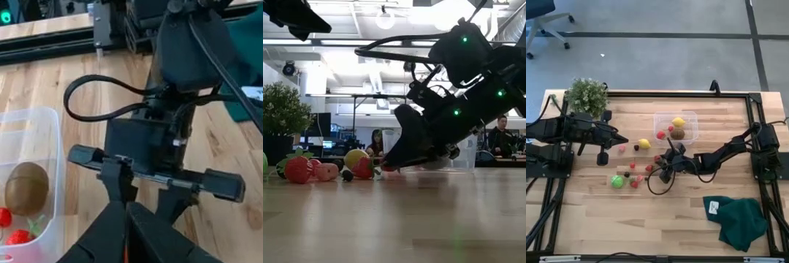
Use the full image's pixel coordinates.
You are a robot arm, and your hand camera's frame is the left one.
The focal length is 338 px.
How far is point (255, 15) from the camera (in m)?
0.53
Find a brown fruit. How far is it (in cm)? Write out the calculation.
Pixel: (27, 187)
Edge pixels: (26, 162), (26, 216)
Apparent span = 216 - 162 = 54 px
Real span: about 6.6 cm
Distance from the camera = focal length * real span / apparent span = 338 * 6.6 / 54 = 41.3 cm
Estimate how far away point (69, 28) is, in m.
0.73
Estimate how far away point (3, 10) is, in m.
1.75
